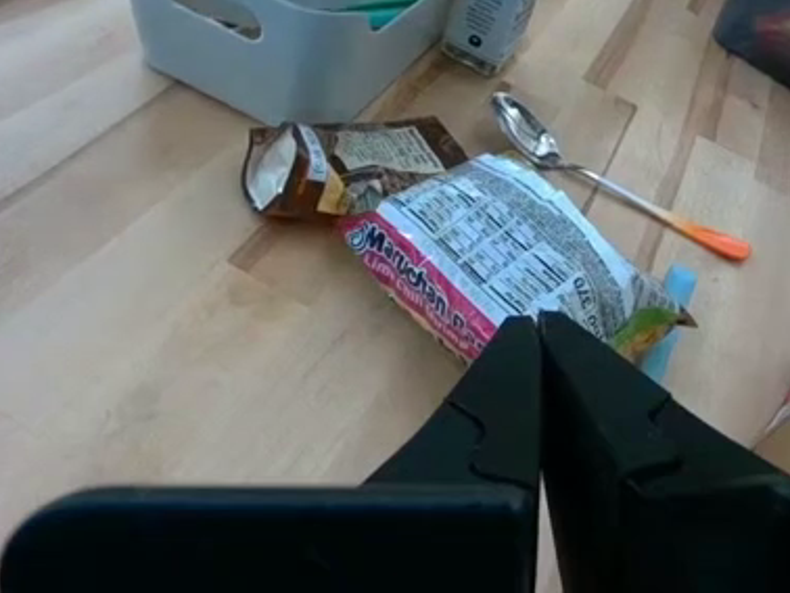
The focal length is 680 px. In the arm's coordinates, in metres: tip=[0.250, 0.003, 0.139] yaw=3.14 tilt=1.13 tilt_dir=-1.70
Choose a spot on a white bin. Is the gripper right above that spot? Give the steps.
White bin: pixel (299, 63)
Going straight down, the gripper lands: below the picture
Gap right in the picture ≈ -0.066 m
Gap up in the picture ≈ 0.212 m
Picture right, in the arm's axes = (cos(yaw), sin(yaw)) = (cos(3.14), sin(3.14)) = (-1.000, 0.002)
Picture up, in the arm's axes = (-sin(yaw), cos(yaw)) = (-0.002, -1.000)
Move = gap right × picture right + gap up × picture up = -0.066 × (-1.000, 0.002) + 0.212 × (-0.002, -1.000) = (0.066, -0.212) m
New position = tip + move = (0.250, 0.003) + (0.066, -0.212) = (0.316, -0.209) m
Distance to move = √(0.066² + (-0.212)²) = 0.222 m
Lined up (within 0.02 m)? 0.222 ≥ 0.02, so no
